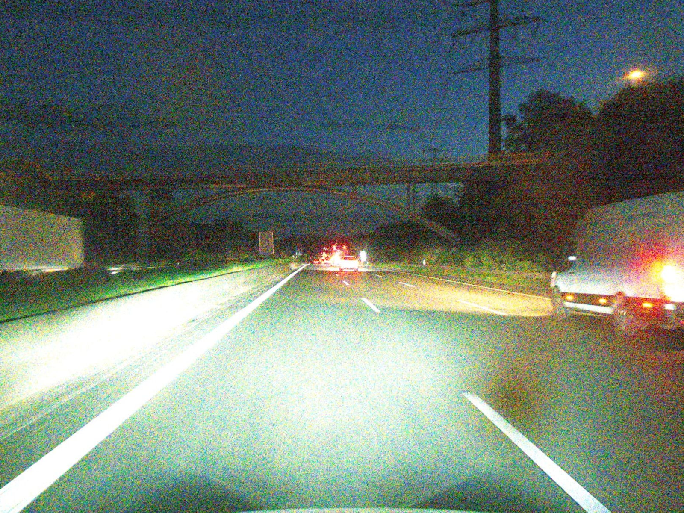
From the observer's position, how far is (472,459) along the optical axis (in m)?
5.25

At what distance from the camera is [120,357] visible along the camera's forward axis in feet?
33.3

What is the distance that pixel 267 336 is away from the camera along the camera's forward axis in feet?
42.4

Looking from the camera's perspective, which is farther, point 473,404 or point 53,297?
point 53,297

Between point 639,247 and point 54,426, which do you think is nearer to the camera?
point 54,426

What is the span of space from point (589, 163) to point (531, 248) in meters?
10.5

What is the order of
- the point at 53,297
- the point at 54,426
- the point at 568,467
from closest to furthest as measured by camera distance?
the point at 568,467 < the point at 54,426 < the point at 53,297

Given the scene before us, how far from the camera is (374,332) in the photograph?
13805 millimetres

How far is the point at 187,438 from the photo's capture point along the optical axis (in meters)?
5.79

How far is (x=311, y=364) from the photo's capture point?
971 centimetres

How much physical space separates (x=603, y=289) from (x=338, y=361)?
7.67m

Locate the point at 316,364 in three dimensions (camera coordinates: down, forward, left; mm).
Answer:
(1444, 9660, 358)

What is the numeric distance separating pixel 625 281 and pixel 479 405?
8131mm

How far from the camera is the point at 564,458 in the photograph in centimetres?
533

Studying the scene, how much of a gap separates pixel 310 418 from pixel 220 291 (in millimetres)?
16090

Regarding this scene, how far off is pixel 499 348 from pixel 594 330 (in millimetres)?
4255

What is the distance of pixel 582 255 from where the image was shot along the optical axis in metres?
16.4

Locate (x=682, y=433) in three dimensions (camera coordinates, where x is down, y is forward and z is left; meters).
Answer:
(1.50, 6.19, -3.03)

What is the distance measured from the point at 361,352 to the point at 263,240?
2153 inches

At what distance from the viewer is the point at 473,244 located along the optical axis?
2732 inches

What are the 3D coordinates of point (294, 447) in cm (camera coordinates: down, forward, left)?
(147, 556, 38)

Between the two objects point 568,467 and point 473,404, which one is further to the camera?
point 473,404

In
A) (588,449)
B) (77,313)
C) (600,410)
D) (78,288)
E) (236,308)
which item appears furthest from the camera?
(236,308)
